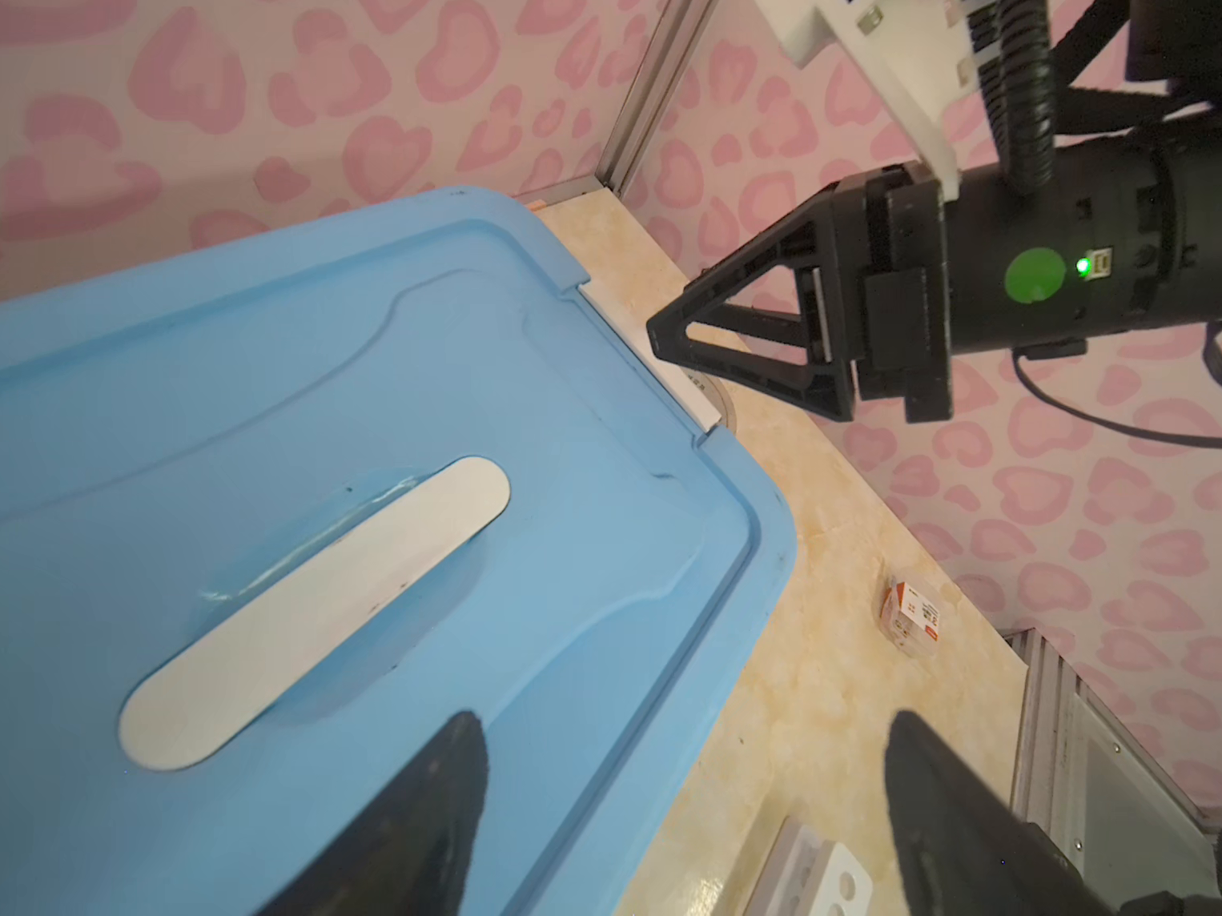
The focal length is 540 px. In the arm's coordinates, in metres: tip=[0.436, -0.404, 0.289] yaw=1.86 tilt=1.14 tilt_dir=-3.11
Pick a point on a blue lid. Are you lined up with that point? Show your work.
Blue lid: pixel (180, 413)
Going straight down, the gripper lands at: (518, 785)
Error right in the picture ≈ -0.120 m
Error up in the picture ≈ 0.089 m
Picture right, in the arm's axes = (cos(yaw), sin(yaw)) = (cos(1.86), sin(1.86)) = (-0.285, 0.958)
Picture up, in the arm's axes = (-sin(yaw), cos(yaw)) = (-0.958, -0.285)
Move = error right × picture right + error up × picture up = -0.120 × (-0.285, 0.958) + 0.089 × (-0.958, -0.285) = (-0.051, -0.140) m
Target = tip + move = (0.436, -0.404) + (-0.051, -0.140) = (0.385, -0.544) m
Distance to move = √((-0.051)² + (-0.140)²) = 0.149 m
Lined up (within 0.02 m)? 0.149 ≥ 0.02, so no
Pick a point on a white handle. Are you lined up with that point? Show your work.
White handle: pixel (223, 680)
Going straight down, the gripper lands at: (518, 785)
Error right in the picture ≈ -0.082 m
Error up in the picture ≈ 0.020 m
Picture right, in the arm's axes = (cos(yaw), sin(yaw)) = (cos(1.86), sin(1.86)) = (-0.285, 0.958)
Picture up, in the arm's axes = (-sin(yaw), cos(yaw)) = (-0.958, -0.285)
Move = error right × picture right + error up × picture up = -0.082 × (-0.285, 0.958) + 0.020 × (-0.958, -0.285) = (0.004, -0.084) m
Target = tip + move = (0.436, -0.404) + (0.004, -0.084) = (0.440, -0.488) m
Distance to move = √(0.004² + (-0.084)²) = 0.084 m
Lined up (within 0.02 m)? 0.084 ≥ 0.02, so no
